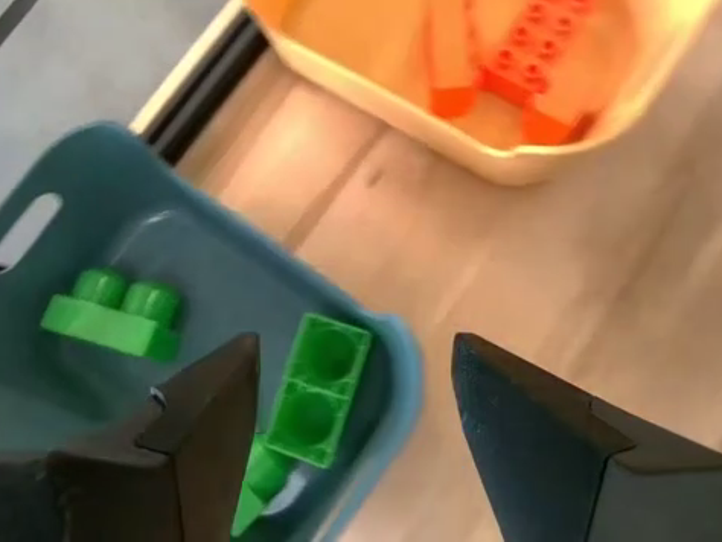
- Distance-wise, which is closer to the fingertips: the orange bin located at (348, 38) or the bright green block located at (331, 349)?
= bright green block
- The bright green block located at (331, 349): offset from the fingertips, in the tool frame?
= left by 0.5 cm; down by 6.2 cm; forward by 11.7 cm
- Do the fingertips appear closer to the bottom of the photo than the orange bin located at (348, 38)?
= yes
